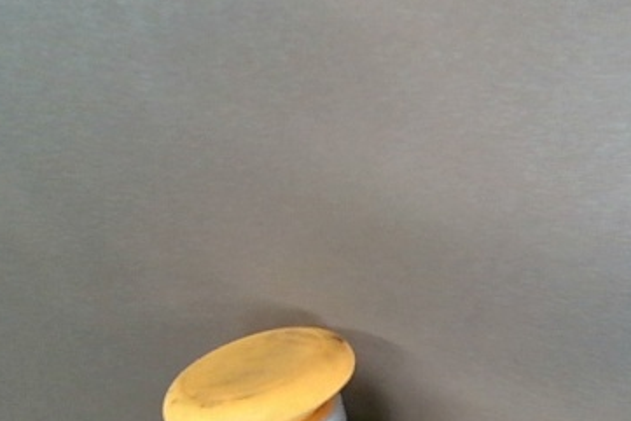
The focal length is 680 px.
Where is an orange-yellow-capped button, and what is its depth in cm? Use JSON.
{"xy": [259, 386], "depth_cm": 12.4}
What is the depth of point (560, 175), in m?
0.140
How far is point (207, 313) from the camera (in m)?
0.149
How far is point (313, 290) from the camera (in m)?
0.147
